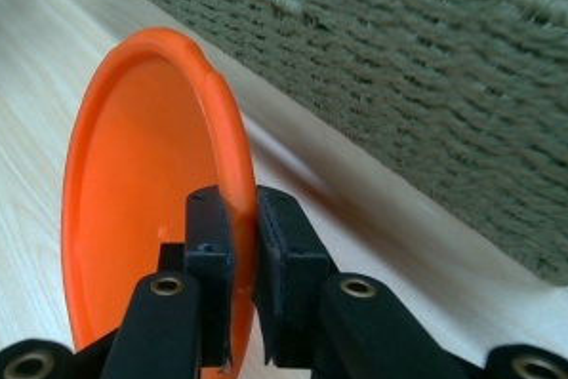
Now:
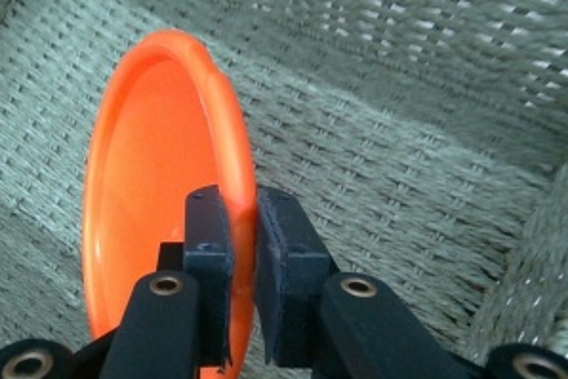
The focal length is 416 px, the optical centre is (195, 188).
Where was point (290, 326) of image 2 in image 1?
on the gripper
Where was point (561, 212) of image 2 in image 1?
out of view
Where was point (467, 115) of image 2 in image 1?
out of view
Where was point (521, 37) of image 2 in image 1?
out of view
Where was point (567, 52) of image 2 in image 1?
out of view
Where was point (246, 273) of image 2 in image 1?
moved
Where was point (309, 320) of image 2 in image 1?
on the gripper
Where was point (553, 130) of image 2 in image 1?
out of view
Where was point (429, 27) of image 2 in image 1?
out of view
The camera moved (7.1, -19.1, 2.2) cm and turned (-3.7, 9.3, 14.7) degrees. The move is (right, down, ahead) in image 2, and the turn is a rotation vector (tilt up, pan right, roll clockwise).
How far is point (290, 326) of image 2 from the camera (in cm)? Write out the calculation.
Match in image 1: it moves with the camera, so can't triangulate
Depth by eye ≈ 7.6 cm
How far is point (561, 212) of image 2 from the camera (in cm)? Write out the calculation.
Match in image 1: out of view, so can't triangulate
Depth by eye ≈ 17.7 cm
